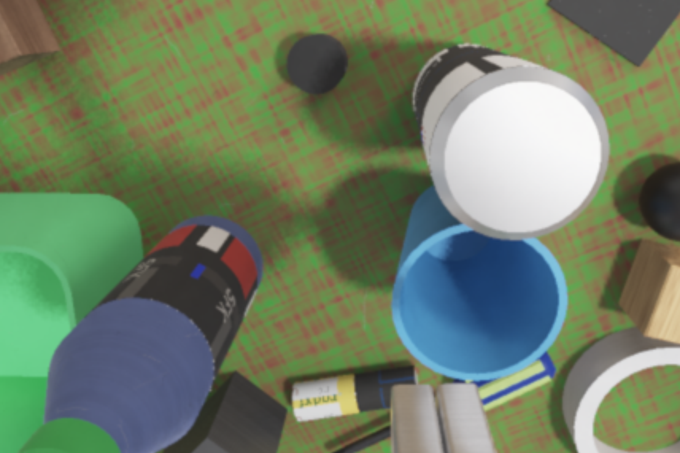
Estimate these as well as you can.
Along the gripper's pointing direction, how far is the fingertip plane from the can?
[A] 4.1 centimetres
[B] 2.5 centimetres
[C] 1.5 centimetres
A
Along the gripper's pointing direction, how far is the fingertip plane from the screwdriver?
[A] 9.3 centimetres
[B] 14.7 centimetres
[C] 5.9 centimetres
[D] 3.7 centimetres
B
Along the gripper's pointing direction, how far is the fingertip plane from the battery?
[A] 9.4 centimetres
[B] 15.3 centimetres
B
